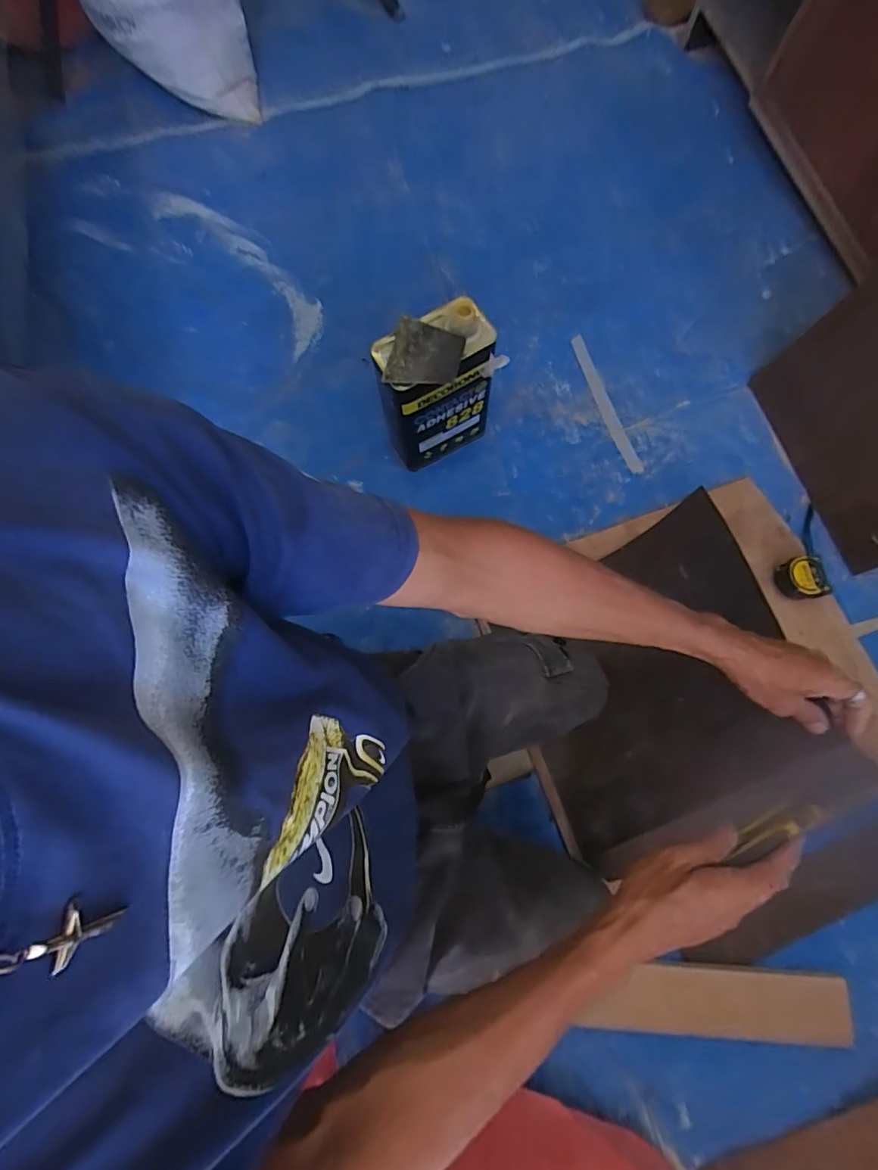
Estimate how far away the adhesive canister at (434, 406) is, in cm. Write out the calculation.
Edges: (381, 404), (496, 342)
Actual size ≈ 20.6 cm
Apparent size = √((496 - 381)² + (404 - 342)²) = 131 px
Focal length ≈ 500 px
Distance = focal length · actual size / apparent size = 500 · 20.6 / 131 = 78.6 cm
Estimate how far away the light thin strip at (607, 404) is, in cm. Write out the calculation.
Edges: (572, 338), (637, 474)
Actual size ≈ 28.1 cm
Apparent size = √((637 - 572)² + (474 - 338)²) = 151 px
Distance = focal length · actual size / apparent size = 500 · 28.1 / 151 = 93.0 cm
